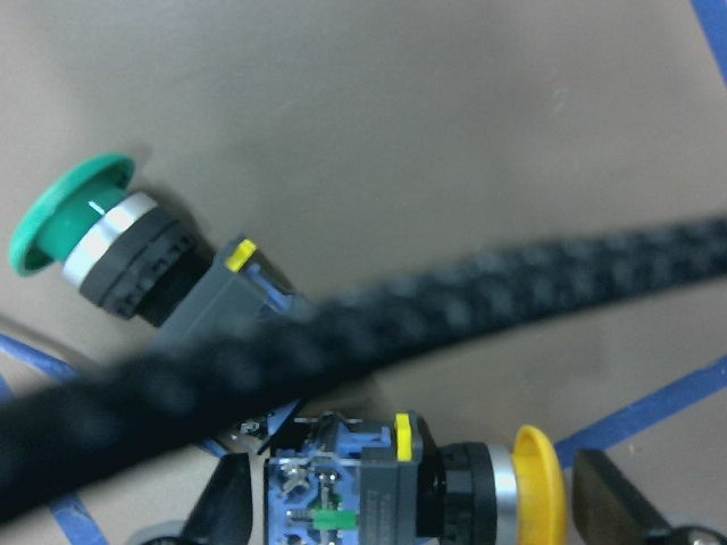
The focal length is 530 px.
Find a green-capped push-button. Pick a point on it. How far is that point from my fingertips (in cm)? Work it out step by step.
Where the fingertips would meet: pixel (407, 463), depth ≈ 16.0 cm
Green-capped push-button: pixel (86, 192), depth ≈ 12.6 cm
Ahead = object depth − fingertip depth = 12.6 − 16.0 = -3.4 cm
Right of the fingertips ≈ -7.9 cm
Down from the fingertips ≈ -7.7 cm
Distance = √(ahead² + right² + down²) = √((-3.4)² + (-7.9)² + (-7.7)²) = 11.5 cm
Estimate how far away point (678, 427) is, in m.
0.173
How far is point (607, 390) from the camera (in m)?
0.170
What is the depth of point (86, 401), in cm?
14.4
